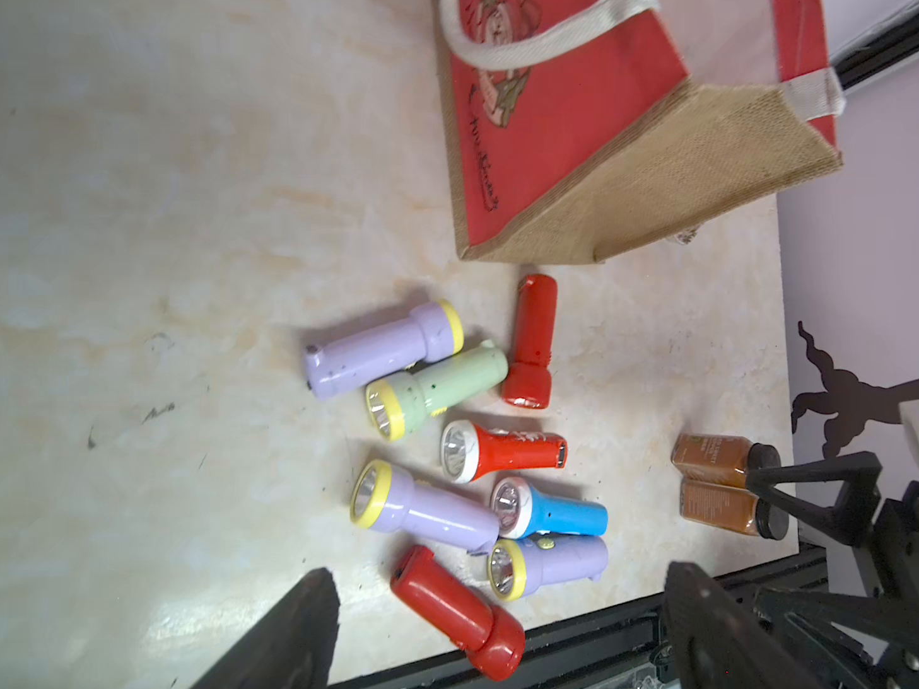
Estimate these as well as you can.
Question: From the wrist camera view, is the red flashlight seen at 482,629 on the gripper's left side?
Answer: Yes

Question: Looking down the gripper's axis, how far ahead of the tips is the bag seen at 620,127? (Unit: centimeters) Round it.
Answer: Roughly 21 cm

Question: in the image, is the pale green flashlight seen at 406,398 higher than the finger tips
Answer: Yes

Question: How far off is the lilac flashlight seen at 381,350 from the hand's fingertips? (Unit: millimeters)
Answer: Roughly 247 mm

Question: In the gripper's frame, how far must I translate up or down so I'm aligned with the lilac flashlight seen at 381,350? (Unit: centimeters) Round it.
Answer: 5 cm down

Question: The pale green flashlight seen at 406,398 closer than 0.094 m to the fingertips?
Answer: No

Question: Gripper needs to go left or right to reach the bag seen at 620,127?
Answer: Right

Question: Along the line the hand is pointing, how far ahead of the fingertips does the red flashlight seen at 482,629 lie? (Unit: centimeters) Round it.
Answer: Roughly 15 cm

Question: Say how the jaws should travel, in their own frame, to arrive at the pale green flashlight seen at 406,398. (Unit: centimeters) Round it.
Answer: 7 cm to the left / 8 cm down / 21 cm forward

